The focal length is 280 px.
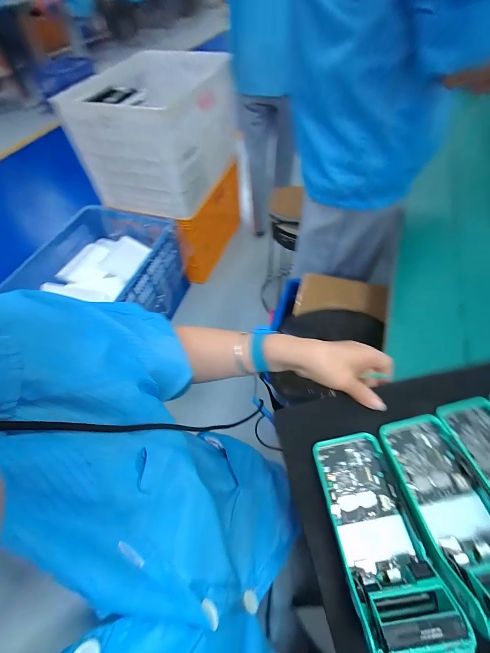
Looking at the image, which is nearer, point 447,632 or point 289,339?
point 447,632

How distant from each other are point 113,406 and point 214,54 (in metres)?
1.547

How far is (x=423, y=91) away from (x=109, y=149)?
3.416 feet

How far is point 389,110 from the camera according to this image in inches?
17.90

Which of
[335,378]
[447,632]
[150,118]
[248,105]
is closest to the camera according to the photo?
[447,632]

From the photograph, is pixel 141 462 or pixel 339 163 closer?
pixel 141 462

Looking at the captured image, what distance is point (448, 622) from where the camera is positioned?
0.215 meters

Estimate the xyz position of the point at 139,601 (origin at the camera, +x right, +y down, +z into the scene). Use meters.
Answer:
(-0.070, 0.182, 0.185)

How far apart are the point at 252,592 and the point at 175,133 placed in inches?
45.86

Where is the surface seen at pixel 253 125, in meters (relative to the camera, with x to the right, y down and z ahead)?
(0.042, -0.944, 1.316)

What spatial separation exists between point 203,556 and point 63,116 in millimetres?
1352

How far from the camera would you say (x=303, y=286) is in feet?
2.373

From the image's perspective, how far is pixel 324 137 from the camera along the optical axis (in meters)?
0.534

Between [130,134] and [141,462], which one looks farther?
[130,134]

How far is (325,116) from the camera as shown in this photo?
50.7 centimetres

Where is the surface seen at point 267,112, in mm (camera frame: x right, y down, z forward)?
(97, -925, 1208)

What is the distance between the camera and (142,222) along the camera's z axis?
4.062 ft

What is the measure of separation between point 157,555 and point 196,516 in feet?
0.158

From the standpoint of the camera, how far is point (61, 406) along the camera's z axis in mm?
209

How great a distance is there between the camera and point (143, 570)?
7.64 inches

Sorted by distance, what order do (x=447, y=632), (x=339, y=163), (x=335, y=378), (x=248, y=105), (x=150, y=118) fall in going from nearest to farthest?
(x=447, y=632), (x=335, y=378), (x=339, y=163), (x=150, y=118), (x=248, y=105)

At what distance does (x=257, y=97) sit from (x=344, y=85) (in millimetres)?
946

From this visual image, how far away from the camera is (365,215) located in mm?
606
